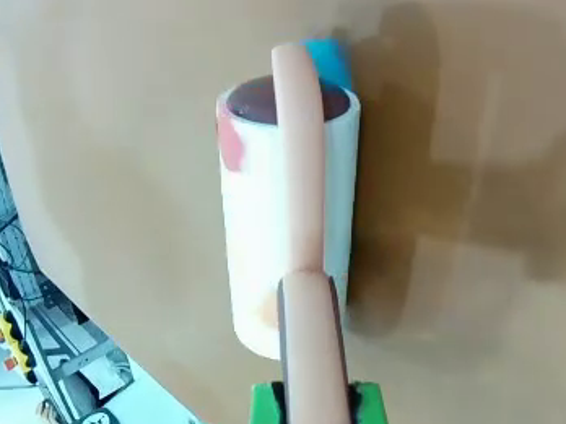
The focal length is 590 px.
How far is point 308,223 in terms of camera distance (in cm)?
18.3

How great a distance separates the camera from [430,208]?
19.8cm

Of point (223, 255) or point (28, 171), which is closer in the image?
point (223, 255)

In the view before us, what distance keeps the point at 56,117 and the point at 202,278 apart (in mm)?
222

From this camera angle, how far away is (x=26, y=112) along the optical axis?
0.539 meters

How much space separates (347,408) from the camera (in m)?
0.134

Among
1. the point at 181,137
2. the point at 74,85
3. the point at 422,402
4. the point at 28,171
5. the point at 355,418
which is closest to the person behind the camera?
the point at 355,418

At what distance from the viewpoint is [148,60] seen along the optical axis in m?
0.317

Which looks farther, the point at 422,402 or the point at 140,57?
the point at 140,57

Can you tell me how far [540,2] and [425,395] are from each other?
0.530 feet

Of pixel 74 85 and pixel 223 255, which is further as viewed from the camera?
pixel 74 85

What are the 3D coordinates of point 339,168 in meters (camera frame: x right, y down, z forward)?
(0.018, -0.014, 0.187)

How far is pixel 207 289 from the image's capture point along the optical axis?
35.4 cm

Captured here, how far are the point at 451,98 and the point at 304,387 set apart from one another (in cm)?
9.9

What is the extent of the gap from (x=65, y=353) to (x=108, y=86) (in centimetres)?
171.8

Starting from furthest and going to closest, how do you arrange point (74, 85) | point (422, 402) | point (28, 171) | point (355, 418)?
point (28, 171)
point (74, 85)
point (422, 402)
point (355, 418)

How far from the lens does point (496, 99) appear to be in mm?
164

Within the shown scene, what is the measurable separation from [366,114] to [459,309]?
3.04 inches

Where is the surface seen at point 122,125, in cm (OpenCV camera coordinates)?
(-10.3, -5.7, 36.9)

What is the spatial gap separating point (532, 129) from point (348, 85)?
2.73 inches

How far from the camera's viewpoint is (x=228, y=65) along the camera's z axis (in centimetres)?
26.0

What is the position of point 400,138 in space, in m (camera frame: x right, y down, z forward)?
(0.040, -0.025, 0.197)

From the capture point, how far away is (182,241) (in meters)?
0.356
